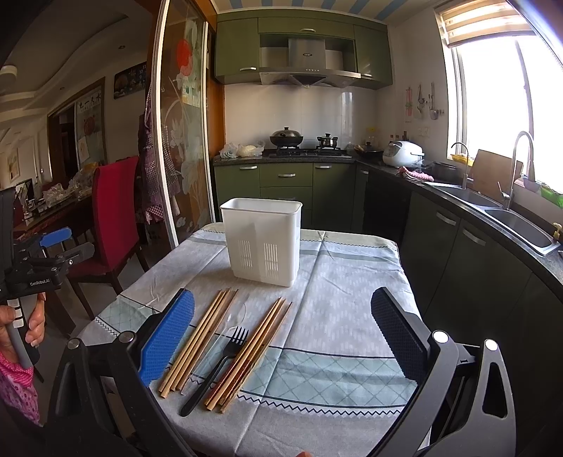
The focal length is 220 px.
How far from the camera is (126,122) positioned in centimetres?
201.1

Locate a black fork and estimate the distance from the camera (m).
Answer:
(217, 367), 0.255 m

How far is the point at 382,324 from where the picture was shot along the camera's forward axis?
0.306 feet

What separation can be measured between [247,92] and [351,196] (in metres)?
1.56

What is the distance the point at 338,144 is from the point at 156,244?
7.540 ft

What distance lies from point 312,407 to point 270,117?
2412mm

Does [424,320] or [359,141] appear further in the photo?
[359,141]

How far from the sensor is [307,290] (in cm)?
40.9

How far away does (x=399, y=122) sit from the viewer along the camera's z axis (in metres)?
1.72

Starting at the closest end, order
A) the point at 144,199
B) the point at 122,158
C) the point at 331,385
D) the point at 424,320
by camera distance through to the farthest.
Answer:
the point at 331,385 → the point at 424,320 → the point at 144,199 → the point at 122,158

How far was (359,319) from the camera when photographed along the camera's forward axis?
334 mm

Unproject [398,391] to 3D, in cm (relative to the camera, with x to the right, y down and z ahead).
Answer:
(15.9, 21.4, 19.9)

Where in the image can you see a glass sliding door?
[183,140]

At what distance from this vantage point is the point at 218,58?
1485 millimetres

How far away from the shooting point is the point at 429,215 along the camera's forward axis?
2.820 feet

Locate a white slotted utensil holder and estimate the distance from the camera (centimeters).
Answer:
[262,240], 38.7 centimeters

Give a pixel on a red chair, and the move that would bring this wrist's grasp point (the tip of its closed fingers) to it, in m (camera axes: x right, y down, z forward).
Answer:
[112, 218], offset (-0.913, -0.113, 0.797)

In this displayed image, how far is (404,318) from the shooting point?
78 millimetres

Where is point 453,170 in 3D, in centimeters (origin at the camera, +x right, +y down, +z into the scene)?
(118.4, -41.9, 107.9)

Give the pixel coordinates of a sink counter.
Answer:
(493, 214)

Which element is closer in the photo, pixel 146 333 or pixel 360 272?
pixel 146 333

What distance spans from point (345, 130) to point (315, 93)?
53.3cm

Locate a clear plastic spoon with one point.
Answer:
(225, 329)
